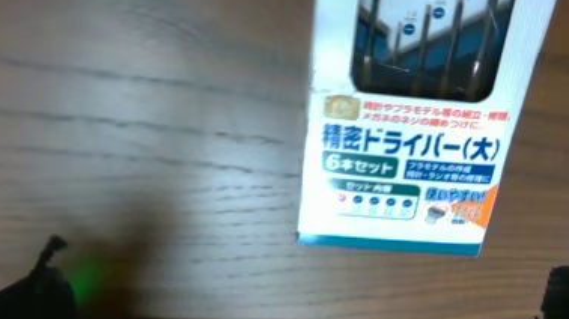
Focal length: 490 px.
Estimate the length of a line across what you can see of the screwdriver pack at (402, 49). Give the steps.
Physical size ≈ 7.4 cm
Opposite edges: (313, 42), (535, 60)
Size in pixels = √((535 − 313)² + (60 − 42)²) = 223 px
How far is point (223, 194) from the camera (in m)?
0.215
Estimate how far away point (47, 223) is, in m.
0.225
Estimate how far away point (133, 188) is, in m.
0.215
